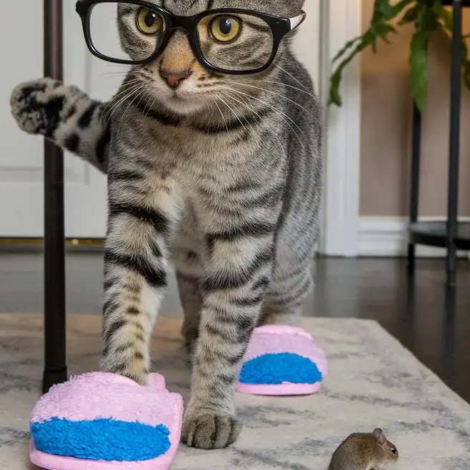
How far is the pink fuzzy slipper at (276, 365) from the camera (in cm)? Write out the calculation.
Edge pixels: (242, 364), (326, 364)
Real size across the view ≈ 12.4 cm
Apparent size = 326 − 242 = 84 px
Focal length ≈ 950 px
Depth = focal length × real size / apparent size = 950 × 12.4 / 84 = 140.2 cm
